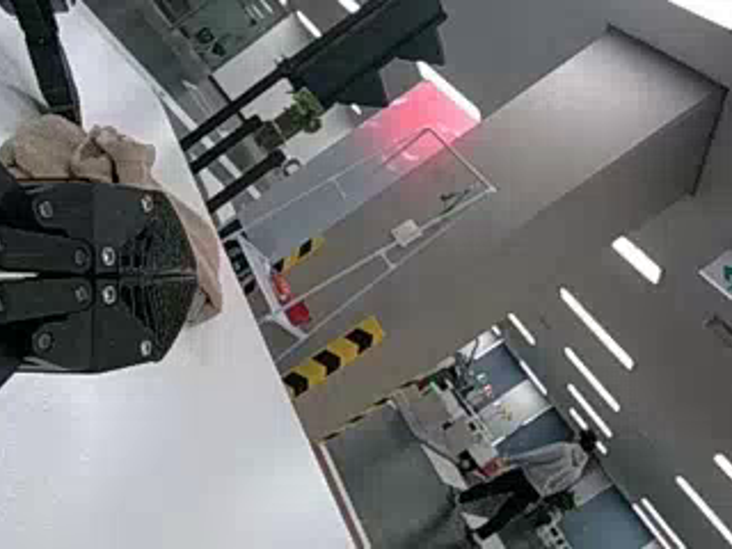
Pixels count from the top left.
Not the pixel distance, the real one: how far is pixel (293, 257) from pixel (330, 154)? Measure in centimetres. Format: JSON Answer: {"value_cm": 71}
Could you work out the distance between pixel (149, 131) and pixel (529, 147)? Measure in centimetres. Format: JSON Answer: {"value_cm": 207}
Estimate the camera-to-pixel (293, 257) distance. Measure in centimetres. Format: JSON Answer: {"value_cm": 272}
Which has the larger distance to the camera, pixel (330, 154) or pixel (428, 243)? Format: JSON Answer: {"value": "pixel (330, 154)"}
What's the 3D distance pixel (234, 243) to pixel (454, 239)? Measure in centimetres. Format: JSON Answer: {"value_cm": 132}
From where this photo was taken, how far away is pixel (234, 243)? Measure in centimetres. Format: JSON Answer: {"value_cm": 294}
